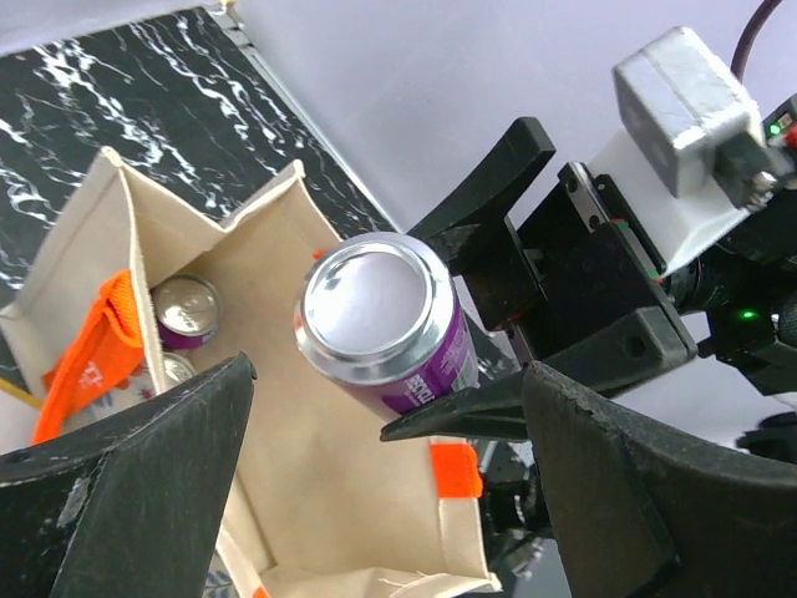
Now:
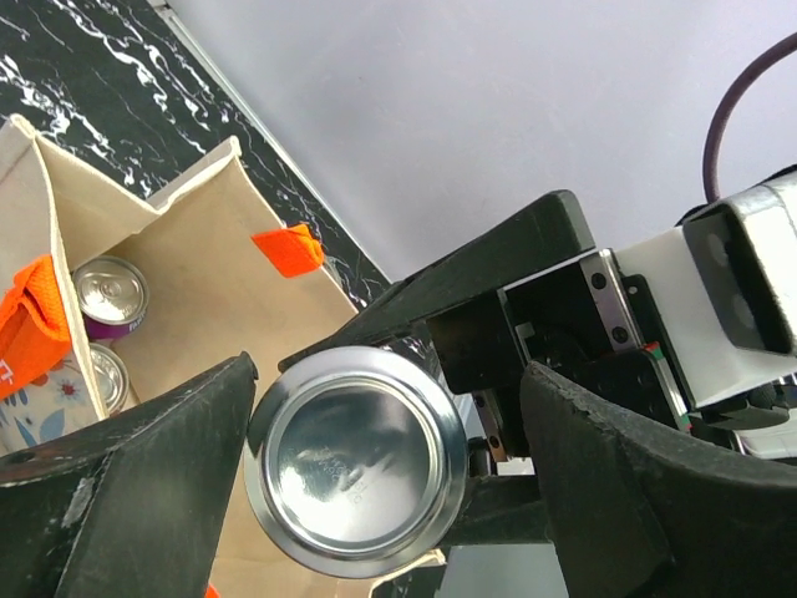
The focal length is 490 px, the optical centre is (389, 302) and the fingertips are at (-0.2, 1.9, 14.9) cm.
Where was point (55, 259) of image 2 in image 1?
[133, 273]
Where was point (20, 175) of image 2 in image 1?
[109, 199]
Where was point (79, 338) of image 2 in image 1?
[151, 345]
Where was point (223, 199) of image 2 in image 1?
[288, 219]
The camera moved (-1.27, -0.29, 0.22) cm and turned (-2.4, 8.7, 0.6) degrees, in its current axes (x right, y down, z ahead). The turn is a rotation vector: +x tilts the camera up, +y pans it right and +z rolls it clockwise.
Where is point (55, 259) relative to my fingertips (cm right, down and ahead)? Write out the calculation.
Same point in image 1: (133, 273)
Lens distortion: small
With the camera's turn undone = (133, 273) rotated by (2.4, -8.7, -0.6) degrees = (28, 252)
Parallax in x = 28 - 55 = -27 px
Pixels from centre = 28 - 389 = -361 px
Depth = (focal length * move right - pixels from centre * move ahead) / parallax = (490 * (-1.27) - (-361) * 0.22) / (-27) = (-622.3 - (-79.42)) / (-27) = -542.88 / (-27) = 20.1 cm
Right of the camera ~ -13.9 cm
Down from the camera ~ -1.8 cm
From the fingertips = (right, down, depth) - fingertips = (-13.9, -1.8, 20.1) - (-0.2, 1.9, 14.9) = (-13.7, -3.7, 5.2) cm
Between the fingers? no
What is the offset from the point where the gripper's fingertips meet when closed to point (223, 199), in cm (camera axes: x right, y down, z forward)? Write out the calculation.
Same point in image 1: (288, 219)
Lens distortion: small
With the camera's turn undone = (288, 219) rotated by (2.4, -8.7, -0.6) degrees = (205, 195)
Parallax in x = 205 - 223 = -18 px
Pixels from centre = 205 - 389 = -184 px
Depth = (focal length * move right - pixels from centre * move ahead) / parallax = (490 * (-1.27) - (-184) * 0.22) / (-18) = (-622.3 - (-40.48)) / (-18) = -581.82 / (-18) = 32.3 cm
Right of the camera = (x - centre x) * depth / focal length = (223 - 389) * 32.3 / 490 = -10.9 cm
Down from the camera = (y - centre y) * depth / focal length = (199 - 302) * 32.3 / 490 = -6.8 cm
From the fingertips = (right, down, depth) - fingertips = (-10.9, -6.8, 32.3) - (-0.2, 1.9, 14.9) = (-10.7, -8.7, 17.4) cm
Between the fingers? no
